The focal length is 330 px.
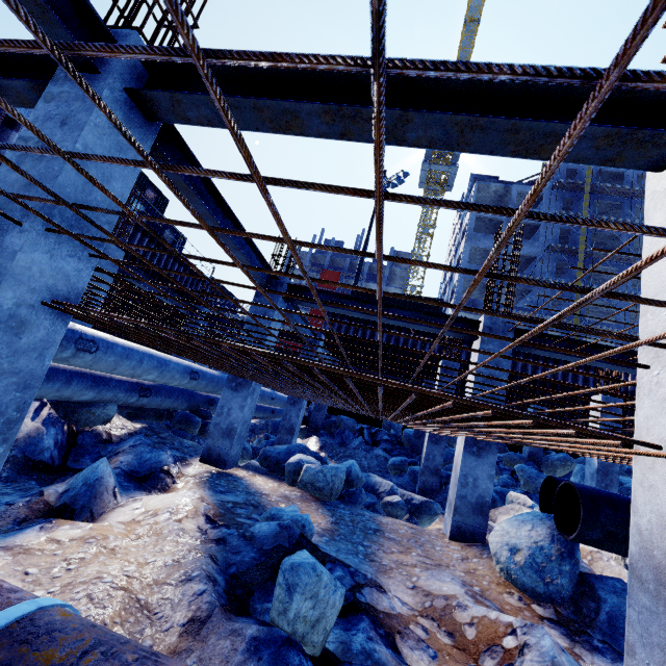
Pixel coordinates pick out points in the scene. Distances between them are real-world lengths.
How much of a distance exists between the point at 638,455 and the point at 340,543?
11.7ft

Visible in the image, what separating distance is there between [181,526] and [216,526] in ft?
1.28

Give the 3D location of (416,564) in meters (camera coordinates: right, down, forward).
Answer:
(1.09, 3.01, 4.32)

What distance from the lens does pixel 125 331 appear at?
3.24 metres

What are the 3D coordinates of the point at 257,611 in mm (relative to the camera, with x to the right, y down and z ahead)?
(-646, 2384, 2852)

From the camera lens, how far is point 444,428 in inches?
242

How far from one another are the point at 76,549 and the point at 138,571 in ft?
2.56

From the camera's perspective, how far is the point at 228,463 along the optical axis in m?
6.84

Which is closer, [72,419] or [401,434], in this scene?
[72,419]

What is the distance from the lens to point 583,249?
33125mm

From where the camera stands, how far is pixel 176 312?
4.43m

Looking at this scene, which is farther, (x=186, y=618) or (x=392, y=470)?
(x=392, y=470)

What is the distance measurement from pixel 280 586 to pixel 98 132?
3.90 m

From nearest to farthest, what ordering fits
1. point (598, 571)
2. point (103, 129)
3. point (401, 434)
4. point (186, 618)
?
point (186, 618) → point (103, 129) → point (598, 571) → point (401, 434)

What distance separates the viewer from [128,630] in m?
2.32

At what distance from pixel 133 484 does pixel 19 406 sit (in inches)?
134

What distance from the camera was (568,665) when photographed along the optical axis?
104 inches

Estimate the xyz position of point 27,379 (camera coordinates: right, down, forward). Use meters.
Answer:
(-2.48, 0.38, 2.71)

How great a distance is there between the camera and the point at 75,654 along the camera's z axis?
91cm

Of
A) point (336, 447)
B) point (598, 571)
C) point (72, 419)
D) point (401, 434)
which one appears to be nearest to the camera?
point (598, 571)

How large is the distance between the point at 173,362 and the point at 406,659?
22.4 ft

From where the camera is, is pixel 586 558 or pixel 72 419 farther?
pixel 72 419

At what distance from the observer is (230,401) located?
7102mm
